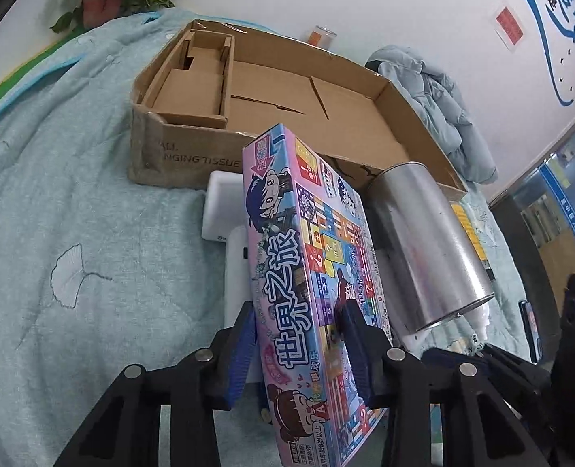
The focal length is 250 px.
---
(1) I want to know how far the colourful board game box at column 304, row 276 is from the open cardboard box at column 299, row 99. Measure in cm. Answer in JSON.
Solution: {"result_cm": 41.0}
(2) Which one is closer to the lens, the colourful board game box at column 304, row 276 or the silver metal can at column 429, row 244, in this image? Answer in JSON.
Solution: {"result": "colourful board game box"}
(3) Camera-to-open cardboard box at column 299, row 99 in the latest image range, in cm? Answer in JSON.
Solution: {"result_cm": 41.6}
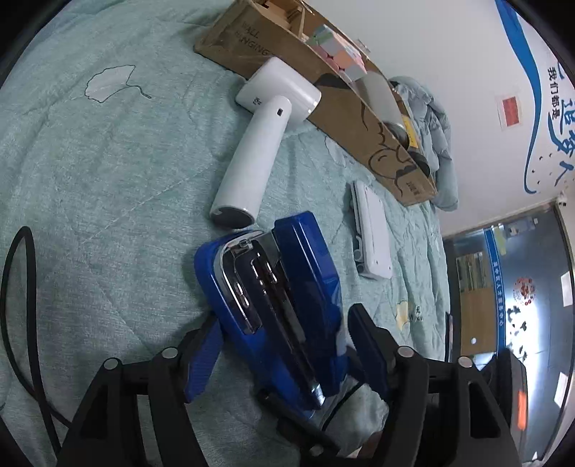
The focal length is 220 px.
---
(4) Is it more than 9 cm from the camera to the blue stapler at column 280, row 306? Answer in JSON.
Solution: {"result": true}
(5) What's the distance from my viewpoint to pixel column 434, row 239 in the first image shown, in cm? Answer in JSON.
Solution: {"result_cm": 19.7}
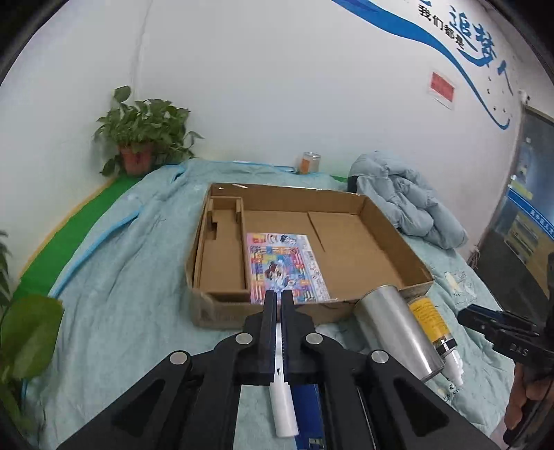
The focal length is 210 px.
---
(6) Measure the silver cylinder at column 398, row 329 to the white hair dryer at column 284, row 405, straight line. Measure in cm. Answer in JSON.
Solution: {"result_cm": 18.9}
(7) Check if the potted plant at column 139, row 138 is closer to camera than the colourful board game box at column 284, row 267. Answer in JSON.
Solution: {"result": false}
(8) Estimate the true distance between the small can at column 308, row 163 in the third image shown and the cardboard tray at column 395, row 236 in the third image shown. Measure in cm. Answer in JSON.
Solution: {"result_cm": 59.1}
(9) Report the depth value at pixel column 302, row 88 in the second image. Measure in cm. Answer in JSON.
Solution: {"result_cm": 16.8}
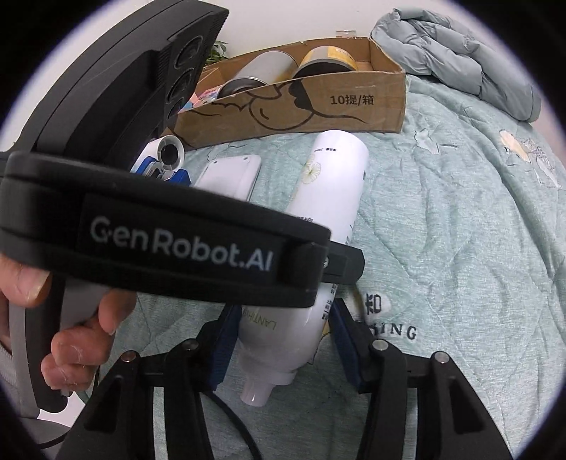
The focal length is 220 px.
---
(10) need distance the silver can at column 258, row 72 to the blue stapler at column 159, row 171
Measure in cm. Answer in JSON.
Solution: {"result_cm": 15.9}
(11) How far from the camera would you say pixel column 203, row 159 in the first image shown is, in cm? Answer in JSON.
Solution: {"result_cm": 19.5}
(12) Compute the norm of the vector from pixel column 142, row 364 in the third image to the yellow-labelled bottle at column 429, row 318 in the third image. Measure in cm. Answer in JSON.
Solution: {"result_cm": 47.5}
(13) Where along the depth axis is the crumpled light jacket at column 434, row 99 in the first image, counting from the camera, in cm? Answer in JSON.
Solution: {"result_cm": 56.9}
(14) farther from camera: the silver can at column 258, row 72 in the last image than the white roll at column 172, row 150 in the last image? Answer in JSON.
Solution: {"result": false}
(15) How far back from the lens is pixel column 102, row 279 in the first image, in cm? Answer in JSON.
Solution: {"result_cm": 15.4}
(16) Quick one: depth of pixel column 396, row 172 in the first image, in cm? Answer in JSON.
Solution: {"result_cm": 24.3}
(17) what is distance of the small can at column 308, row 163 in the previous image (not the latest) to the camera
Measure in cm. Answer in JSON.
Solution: {"result_cm": 96.2}
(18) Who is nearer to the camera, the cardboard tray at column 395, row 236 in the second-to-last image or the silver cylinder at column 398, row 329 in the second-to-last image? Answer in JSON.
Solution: {"result": "silver cylinder"}
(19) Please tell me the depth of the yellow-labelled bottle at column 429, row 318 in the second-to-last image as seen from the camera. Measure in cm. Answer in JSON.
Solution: {"result_cm": 28.3}
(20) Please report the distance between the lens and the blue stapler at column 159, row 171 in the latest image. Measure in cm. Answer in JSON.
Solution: {"result_cm": 21.3}
